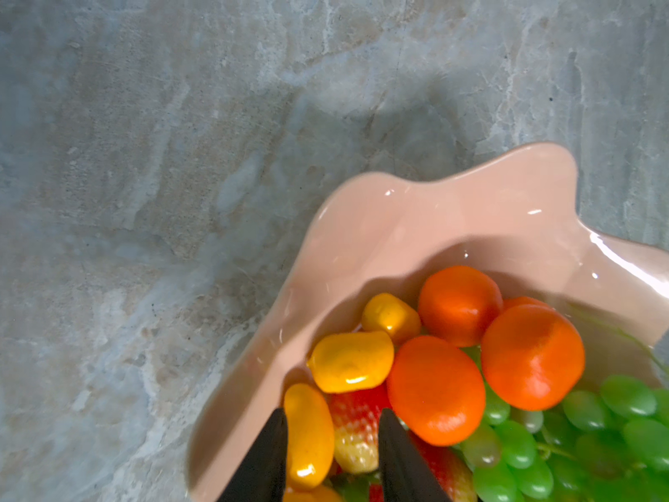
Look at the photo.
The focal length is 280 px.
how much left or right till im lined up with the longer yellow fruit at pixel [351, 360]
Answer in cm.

0.8 cm right

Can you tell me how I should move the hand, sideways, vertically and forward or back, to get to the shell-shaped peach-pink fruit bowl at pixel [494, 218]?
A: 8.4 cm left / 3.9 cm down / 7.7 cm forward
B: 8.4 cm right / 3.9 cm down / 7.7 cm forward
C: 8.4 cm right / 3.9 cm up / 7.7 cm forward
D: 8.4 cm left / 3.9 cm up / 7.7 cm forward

C

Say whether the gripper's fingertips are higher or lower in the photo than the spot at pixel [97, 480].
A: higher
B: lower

A

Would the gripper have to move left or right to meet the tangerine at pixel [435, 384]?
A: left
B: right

B

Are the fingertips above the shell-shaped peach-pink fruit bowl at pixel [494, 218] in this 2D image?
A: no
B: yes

A

